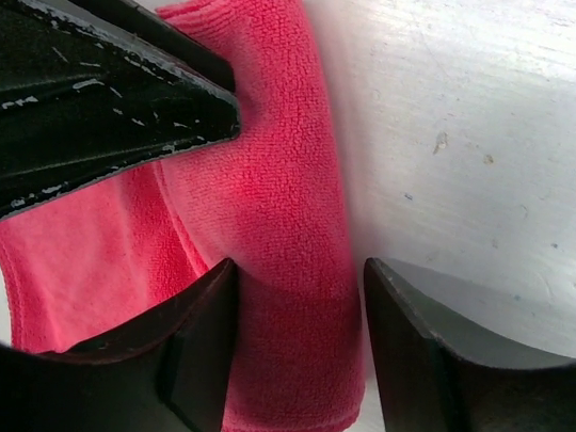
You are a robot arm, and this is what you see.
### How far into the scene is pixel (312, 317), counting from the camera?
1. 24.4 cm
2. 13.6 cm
2

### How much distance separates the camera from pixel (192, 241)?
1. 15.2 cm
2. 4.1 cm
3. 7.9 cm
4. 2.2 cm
1

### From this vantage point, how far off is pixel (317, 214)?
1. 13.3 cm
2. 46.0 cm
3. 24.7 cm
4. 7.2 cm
1

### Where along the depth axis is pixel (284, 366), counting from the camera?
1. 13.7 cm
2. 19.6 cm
1

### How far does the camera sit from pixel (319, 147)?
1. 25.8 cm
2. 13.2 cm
2

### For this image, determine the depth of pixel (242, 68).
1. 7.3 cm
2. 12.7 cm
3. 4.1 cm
2

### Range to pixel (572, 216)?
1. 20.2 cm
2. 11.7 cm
2

